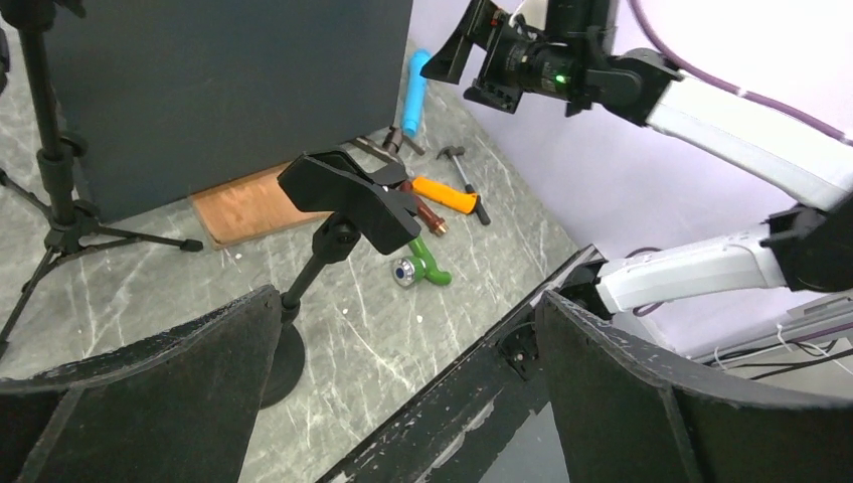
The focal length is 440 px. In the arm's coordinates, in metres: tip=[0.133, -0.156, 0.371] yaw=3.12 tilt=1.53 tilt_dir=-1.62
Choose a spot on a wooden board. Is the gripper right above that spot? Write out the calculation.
Wooden board: at (246, 210)
Going straight down, the gripper lands at: (225, 460)
Gap right in the picture ~ -0.050 m, ignoring height (the point only appears right of the landing spot because of the viewpoint)
Gap up in the picture ~ 0.272 m
Picture right, in the arm's axes = (cos(yaw), sin(yaw)) = (cos(3.12), sin(3.12)) = (-1.000, 0.022)
Picture up, in the arm's axes = (-sin(yaw), cos(yaw)) = (-0.022, -1.000)
Move = gap right * picture right + gap up * picture up = -0.050 * (-1.000, 0.022) + 0.272 * (-0.022, -1.000) = (0.044, -0.273) m
Target = tip + move = (0.133, -0.156) + (0.044, -0.273) = (0.177, -0.429) m
Distance to move = sqrt(0.044**2 + (-0.273)**2) = 0.277 m
Lined up (within 0.02 m)? 0.277 >= 0.02, so no
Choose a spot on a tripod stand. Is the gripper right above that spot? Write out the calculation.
Tripod stand: at (69, 213)
Going straight down, the gripper lands at: (225, 460)
Gap right in the picture ~ -0.182 m
Gap up in the picture ~ 0.158 m
Picture right, in the arm's axes = (cos(yaw), sin(yaw)) = (cos(3.12), sin(3.12)) = (-1.000, 0.022)
Picture up, in the arm's axes = (-sin(yaw), cos(yaw)) = (-0.022, -1.000)
Move = gap right * picture right + gap up * picture up = -0.182 * (-1.000, 0.022) + 0.158 * (-0.022, -1.000) = (0.179, -0.162) m
Target = tip + move = (0.133, -0.156) + (0.179, -0.162) = (0.312, -0.318) m
Distance to move = sqrt(0.179**2 + (-0.162)**2) = 0.241 m
Lined up (within 0.02 m)? 0.241 >= 0.02, so no
